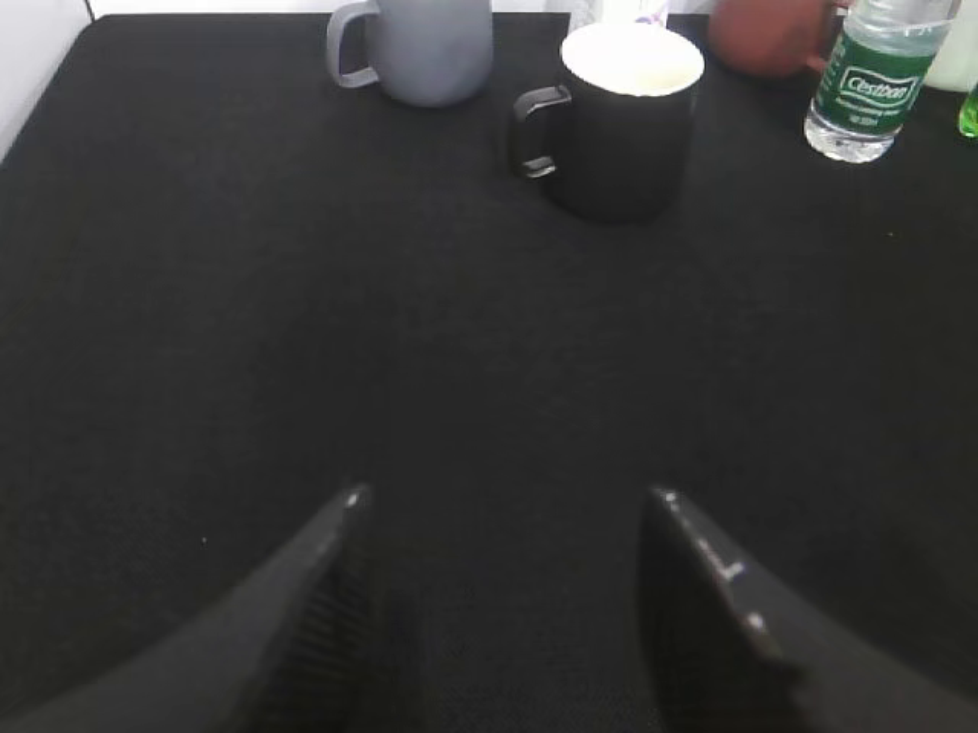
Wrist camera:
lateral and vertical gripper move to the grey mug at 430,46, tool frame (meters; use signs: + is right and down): [-0.04, -0.08]
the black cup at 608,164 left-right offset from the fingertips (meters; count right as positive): 0.07
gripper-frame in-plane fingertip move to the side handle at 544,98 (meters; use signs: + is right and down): [0.03, -0.05]
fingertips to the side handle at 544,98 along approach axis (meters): 0.36
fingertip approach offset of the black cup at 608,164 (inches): 14
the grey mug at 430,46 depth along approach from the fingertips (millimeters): 437
